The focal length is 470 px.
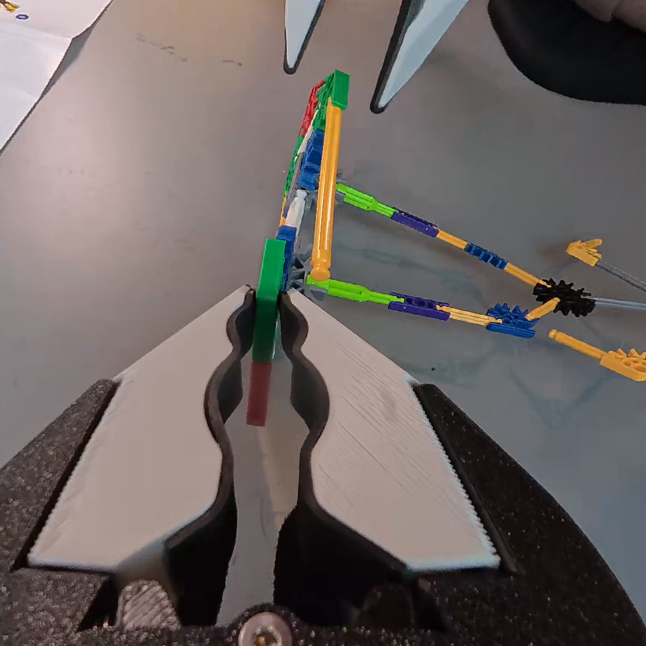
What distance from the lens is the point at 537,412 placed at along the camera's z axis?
0.698 feet

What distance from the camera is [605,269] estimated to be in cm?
25.7

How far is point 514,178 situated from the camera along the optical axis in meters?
0.285

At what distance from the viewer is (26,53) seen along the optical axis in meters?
0.248

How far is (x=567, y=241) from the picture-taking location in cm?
26.9

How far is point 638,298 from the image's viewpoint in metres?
0.260

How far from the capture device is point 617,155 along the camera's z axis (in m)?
0.315

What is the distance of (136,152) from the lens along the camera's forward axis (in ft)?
0.771

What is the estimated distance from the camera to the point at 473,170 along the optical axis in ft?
0.923
